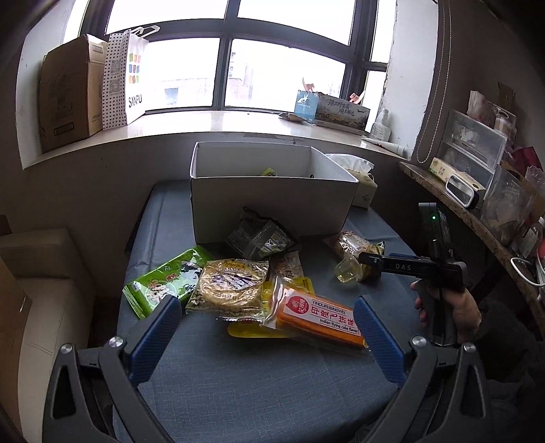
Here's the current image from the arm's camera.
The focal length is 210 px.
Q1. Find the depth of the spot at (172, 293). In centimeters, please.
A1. 24.3

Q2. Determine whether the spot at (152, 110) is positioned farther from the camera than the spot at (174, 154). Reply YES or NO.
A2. YES

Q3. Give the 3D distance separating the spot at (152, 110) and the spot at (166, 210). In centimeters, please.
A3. 76.5

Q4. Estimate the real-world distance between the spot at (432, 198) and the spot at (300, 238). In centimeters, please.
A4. 98.3

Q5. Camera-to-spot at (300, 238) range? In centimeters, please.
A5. 39.2

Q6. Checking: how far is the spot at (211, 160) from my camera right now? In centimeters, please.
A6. 44.8

